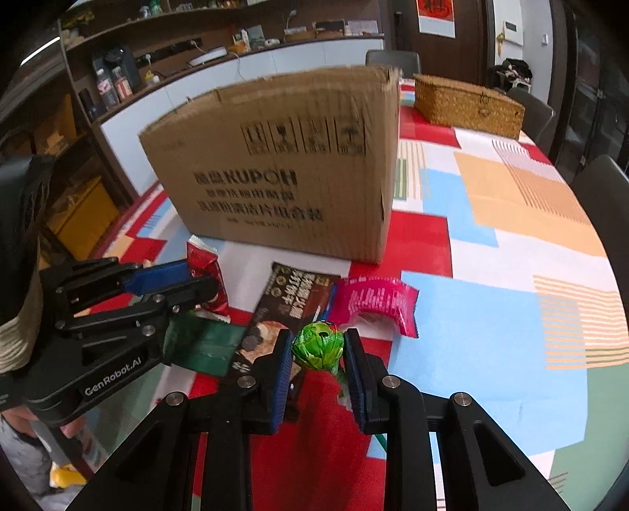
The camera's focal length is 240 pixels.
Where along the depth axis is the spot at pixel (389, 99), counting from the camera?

about 10.2 cm

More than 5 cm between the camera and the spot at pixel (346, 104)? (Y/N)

Y

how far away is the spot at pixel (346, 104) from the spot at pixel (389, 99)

about 2.4 cm

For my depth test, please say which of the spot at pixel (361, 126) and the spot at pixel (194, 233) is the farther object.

the spot at pixel (194, 233)

